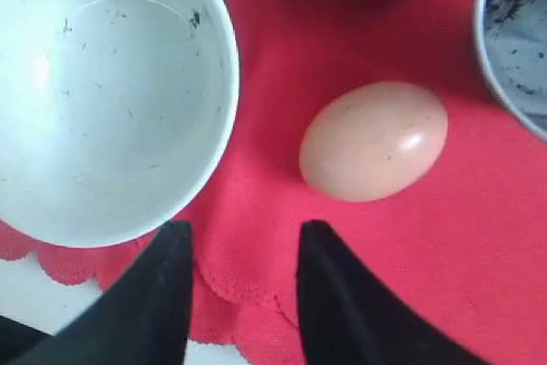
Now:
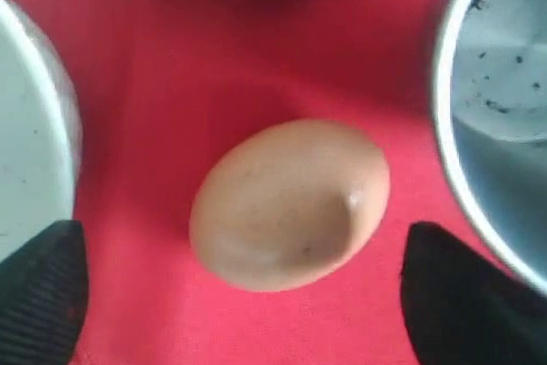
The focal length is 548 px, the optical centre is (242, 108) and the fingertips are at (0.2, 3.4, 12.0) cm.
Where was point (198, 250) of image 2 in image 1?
[305, 171]
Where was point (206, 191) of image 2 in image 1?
[312, 128]
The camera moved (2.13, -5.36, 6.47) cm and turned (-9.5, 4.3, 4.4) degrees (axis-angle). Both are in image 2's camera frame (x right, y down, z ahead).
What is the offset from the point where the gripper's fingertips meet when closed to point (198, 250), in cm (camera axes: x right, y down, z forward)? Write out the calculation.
Match in image 1: (305, 171)
Lens distortion: small
Corrected for the turn = (305, 171) rotated by (9.5, -4.3, -4.4) degrees = (264, 76)
Disparity in y = 76 - 250 = -174 px
Pixels from centre = 76 - 108 = -32 px
Depth = (focal length · move down - pixels from centre · move ahead) / disparity = (548 · (-5.36) - (-32) · 6.47) / (-174) = (-2937.28 - (-207.04)) / (-174) = -2730.24 / (-174) = 15.7 cm
Right of the camera = (x - centre x) · depth / focal length = (198 - 242) · 15.7 / 548 = -1.3 cm
Down from the camera = (y - centre y) · depth / focal length = (250 - 108) · 15.7 / 548 = 4.1 cm
From the fingertips = (right, down, depth) - fingertips = (-1.3, 4.1, 15.7) - (0.2, 3.4, 12.0) = (-1.5, 0.7, 3.7) cm
Between the fingers? no
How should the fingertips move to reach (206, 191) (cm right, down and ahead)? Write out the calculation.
Match in image 1: (312, 128)
Lens distortion: small
Corrected for the turn = (312, 128) rotated by (9.5, -4.3, -4.4) degrees = (269, 33)
Disparity in y = 33 - 191 = -158 px
Pixels from centre = 33 - 108 = -75 px
Depth = (focal length · move down - pixels from centre · move ahead) / disparity = (548 · (-5.36) - (-75) · 6.47) / (-158) = (-2937.28 - (-485.25)) / (-158) = -2452.03 / (-158) = 15.5 cm
Right of the camera = (x - centre x) · depth / focal length = (206 - 242) · 15.5 / 548 = -1.0 cm
Down from the camera = (y - centre y) · depth / focal length = (191 - 108) · 15.5 / 548 = 2.3 cm
From the fingertips = (right, down, depth) - fingertips = (-1.0, 2.3, 15.5) - (0.2, 3.4, 12.0) = (-1.2, -1.1, 3.5) cm
Between the fingers? no
